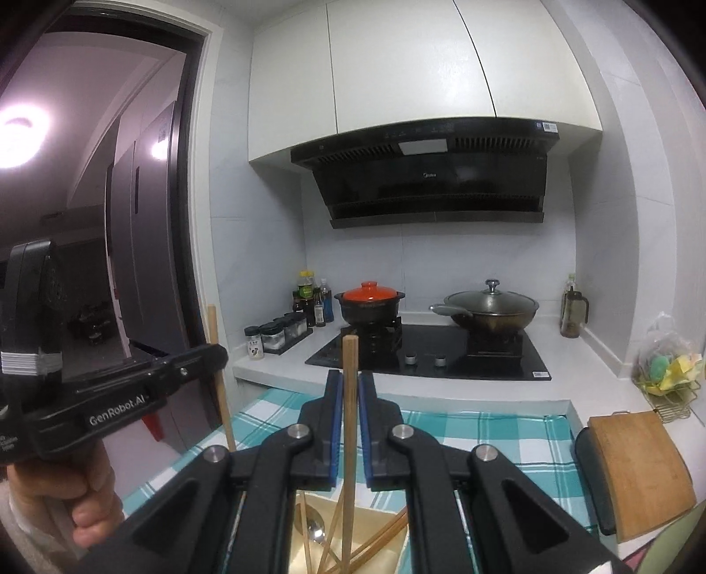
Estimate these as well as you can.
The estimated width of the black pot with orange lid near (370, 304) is 7.7 inches.
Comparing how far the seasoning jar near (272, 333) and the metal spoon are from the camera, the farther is the seasoning jar.
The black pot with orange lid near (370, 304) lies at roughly 34.0 inches from the camera.
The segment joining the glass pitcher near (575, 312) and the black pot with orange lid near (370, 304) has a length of 31.1 inches.
